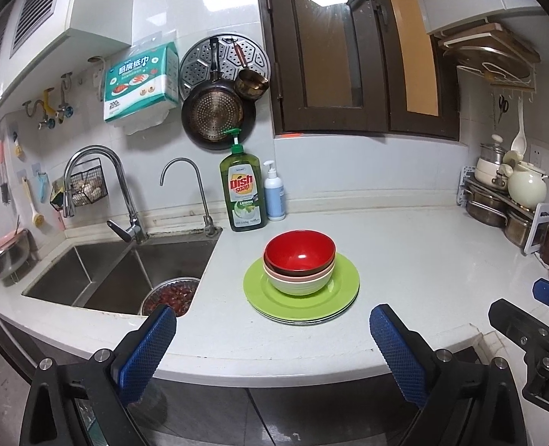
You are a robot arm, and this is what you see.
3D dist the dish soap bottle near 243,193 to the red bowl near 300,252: 27.2 cm.
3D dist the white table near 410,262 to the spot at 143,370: 54.4 cm.
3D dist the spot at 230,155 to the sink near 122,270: 49.5 cm.
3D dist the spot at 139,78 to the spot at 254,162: 43.6 cm.
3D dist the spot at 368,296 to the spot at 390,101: 67.0 cm.
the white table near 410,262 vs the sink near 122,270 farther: The sink.
